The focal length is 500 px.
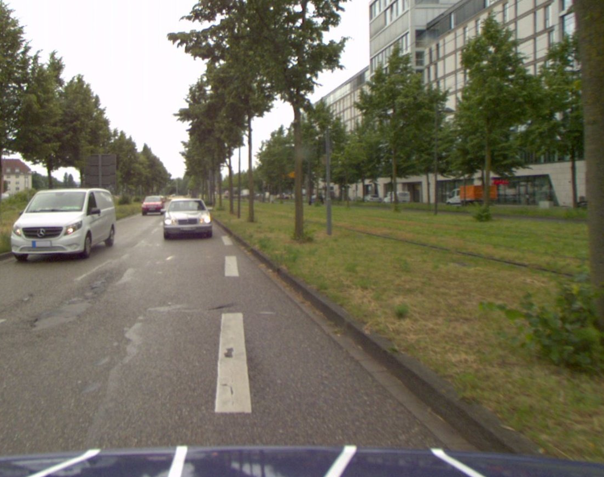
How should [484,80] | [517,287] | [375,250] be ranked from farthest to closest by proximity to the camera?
[484,80] > [375,250] > [517,287]

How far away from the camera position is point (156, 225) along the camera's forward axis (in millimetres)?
26200

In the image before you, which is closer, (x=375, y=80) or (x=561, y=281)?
(x=561, y=281)

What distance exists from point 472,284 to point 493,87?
16588 mm

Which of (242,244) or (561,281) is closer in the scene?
(561,281)

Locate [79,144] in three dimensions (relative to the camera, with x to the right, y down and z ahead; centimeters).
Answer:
(-1535, -637, 3150)

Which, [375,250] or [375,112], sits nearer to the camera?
[375,250]

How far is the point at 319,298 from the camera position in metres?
7.73

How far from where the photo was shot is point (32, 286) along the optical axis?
28.7ft

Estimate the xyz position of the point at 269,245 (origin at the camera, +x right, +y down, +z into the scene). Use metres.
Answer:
(-1.09, 0.20, 15.05)

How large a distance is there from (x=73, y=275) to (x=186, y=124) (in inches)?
960

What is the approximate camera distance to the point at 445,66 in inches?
3172

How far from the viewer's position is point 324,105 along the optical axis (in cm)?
5414

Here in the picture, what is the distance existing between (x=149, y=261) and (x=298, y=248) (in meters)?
4.01

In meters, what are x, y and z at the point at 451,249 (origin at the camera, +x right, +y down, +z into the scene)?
(3.90, 0.23, 15.40)

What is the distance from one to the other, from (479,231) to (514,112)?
234 inches

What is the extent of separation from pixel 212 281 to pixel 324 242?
757 centimetres

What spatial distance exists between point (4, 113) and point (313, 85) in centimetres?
1566

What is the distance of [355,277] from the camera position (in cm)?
968

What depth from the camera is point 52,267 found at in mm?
11116

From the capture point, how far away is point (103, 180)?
35579mm

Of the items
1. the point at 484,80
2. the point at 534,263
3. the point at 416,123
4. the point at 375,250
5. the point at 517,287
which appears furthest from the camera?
the point at 416,123

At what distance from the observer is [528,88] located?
947 inches
